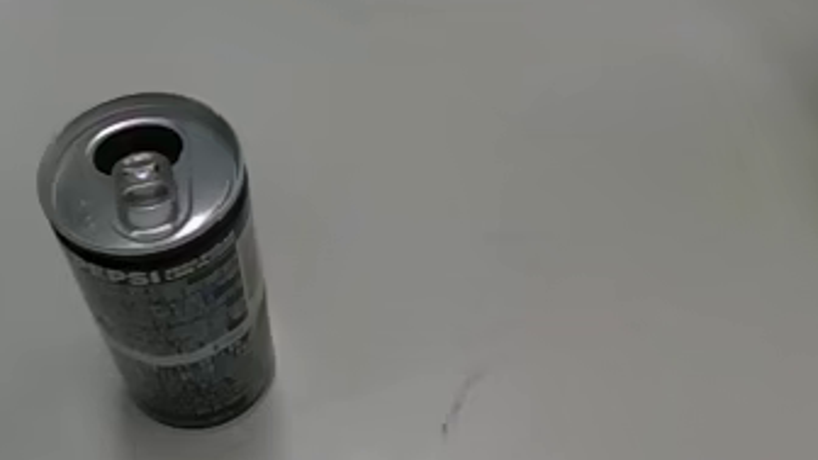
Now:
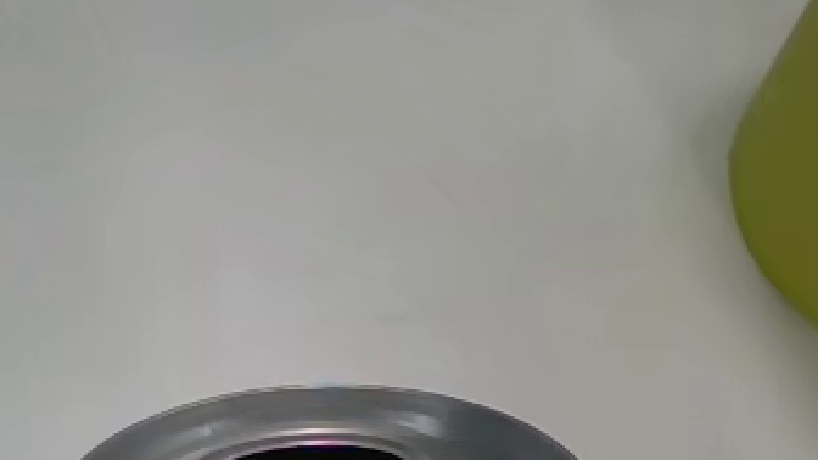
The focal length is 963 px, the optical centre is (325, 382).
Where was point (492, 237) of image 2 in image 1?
[598, 171]
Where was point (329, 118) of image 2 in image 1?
[436, 58]
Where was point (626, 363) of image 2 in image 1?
[740, 299]
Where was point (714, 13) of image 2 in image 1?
out of view
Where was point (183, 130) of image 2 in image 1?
[290, 61]
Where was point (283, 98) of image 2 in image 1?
[392, 39]
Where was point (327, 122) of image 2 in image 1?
[433, 62]
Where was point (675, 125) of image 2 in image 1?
[802, 81]
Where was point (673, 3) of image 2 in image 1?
out of view
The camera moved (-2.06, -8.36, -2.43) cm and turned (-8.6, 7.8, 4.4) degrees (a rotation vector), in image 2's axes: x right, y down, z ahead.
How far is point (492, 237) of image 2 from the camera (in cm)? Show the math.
In image 1: (598, 171)
Lens distortion: small
Without the rotation = (598, 171) rotated by (8.6, -7.8, -4.4) degrees = (447, 5)
Disparity in y = 5 - 237 = -232 px
Pixels from centre = 5 - 382 = -377 px
Depth = (focal length * move down - pixels from centre * move ahead) / disparity = (963 * (-8.36) - (-377) * (-2.43)) / (-232) = (-8050.68 - 916.11) / (-232) = -8966.79 / (-232) = 38.6 cm
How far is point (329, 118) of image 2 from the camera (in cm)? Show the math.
In image 1: (436, 58)
Lens distortion: small
Without the rotation = (436, 58) rotated by (8.6, -7.8, -4.4) degrees = (275, -114)
Disparity in y = -114 - 118 = -232 px
Pixels from centre = -114 - 382 = -496 px
Depth = (focal length * move down - pixels from centre * move ahead) / disparity = (963 * (-8.36) - (-496) * (-2.43)) / (-232) = (-8050.68 - 1205.28) / (-232) = -9255.96 / (-232) = 39.9 cm
